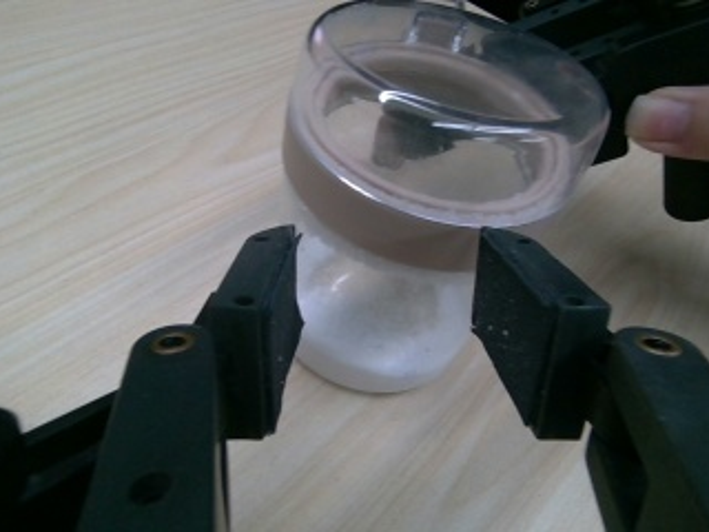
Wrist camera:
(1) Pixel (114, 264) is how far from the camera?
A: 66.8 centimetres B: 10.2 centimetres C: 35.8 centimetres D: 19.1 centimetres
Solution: D
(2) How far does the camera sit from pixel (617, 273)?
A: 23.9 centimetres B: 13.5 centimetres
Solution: A
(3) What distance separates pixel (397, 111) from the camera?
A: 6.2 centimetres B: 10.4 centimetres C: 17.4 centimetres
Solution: B
